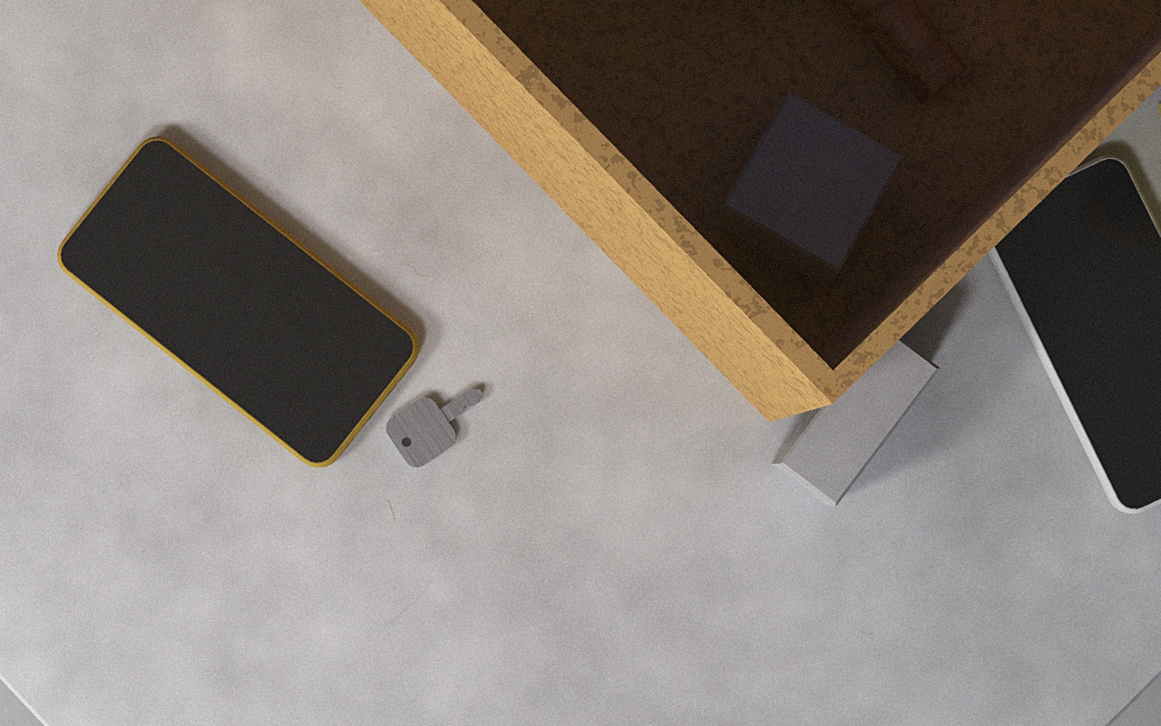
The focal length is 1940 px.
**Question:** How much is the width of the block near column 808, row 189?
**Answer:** 5.2 cm

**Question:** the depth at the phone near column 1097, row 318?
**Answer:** 80.8 cm

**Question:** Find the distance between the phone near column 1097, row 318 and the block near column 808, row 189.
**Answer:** 14.2 cm

